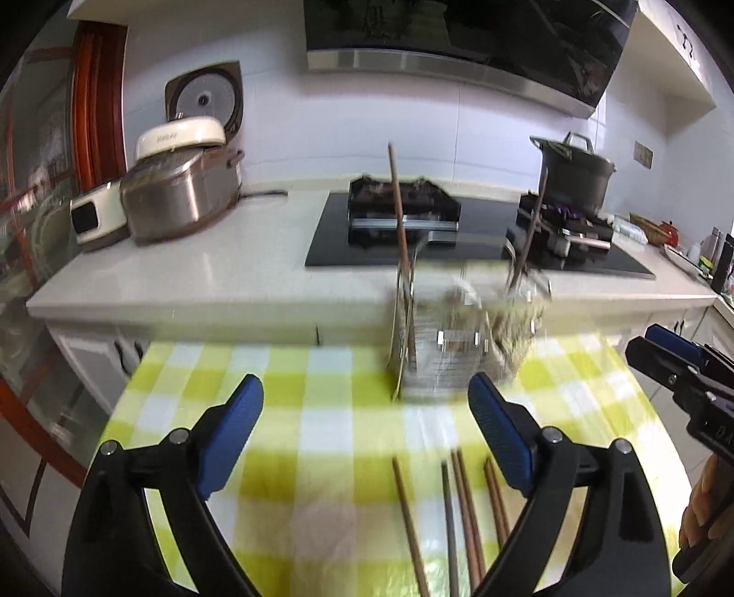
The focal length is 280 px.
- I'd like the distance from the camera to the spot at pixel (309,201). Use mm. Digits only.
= 683
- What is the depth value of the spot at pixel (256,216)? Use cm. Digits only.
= 59.4
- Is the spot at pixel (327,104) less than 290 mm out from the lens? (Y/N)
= N.
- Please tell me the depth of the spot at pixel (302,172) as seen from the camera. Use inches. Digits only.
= 30.9
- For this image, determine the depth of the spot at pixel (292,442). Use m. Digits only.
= 0.267
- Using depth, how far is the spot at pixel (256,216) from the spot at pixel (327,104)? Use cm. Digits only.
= 40.6
